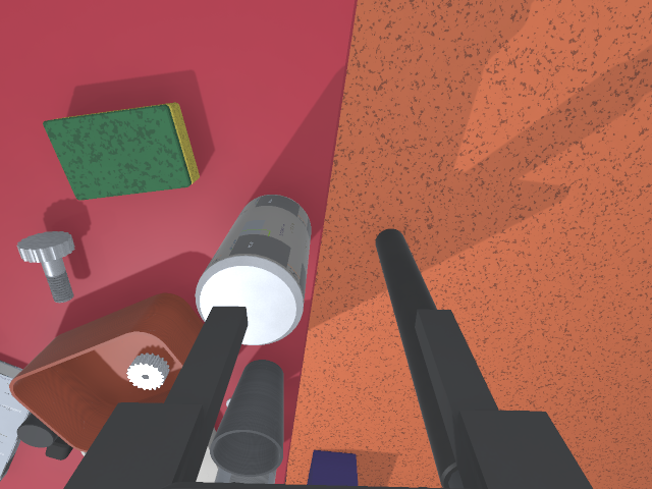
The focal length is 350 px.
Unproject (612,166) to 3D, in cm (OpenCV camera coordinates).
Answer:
(79.7, -21.7, 98.7)

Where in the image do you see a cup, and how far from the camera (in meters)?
[253,416], 0.320 meters

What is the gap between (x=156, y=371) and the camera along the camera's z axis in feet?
1.237

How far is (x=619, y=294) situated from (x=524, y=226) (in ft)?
1.467

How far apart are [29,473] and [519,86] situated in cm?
121.7

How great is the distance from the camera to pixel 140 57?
26.4 centimetres

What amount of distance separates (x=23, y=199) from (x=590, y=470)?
2.183 m

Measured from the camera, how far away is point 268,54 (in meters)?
0.263

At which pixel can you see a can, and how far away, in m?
(261, 269), 0.202 m

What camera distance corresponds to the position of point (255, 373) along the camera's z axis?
1.222 ft

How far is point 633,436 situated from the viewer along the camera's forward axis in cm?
147.8

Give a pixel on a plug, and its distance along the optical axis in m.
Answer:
(58,449), 0.421 m

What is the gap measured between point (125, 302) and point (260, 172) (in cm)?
19.9

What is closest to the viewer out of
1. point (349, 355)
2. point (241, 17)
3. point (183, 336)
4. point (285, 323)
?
point (285, 323)

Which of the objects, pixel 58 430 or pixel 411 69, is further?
pixel 411 69

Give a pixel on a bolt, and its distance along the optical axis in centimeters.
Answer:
(51, 260), 30.2 centimeters

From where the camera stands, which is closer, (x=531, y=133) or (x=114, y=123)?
(x=114, y=123)

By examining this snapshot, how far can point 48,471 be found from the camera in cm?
48.3

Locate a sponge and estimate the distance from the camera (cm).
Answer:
(124, 151), 26.8 cm

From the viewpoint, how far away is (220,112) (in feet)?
0.921

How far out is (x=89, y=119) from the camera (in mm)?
258

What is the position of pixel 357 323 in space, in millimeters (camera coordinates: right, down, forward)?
(108, 273, 1229)

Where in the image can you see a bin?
(101, 372)
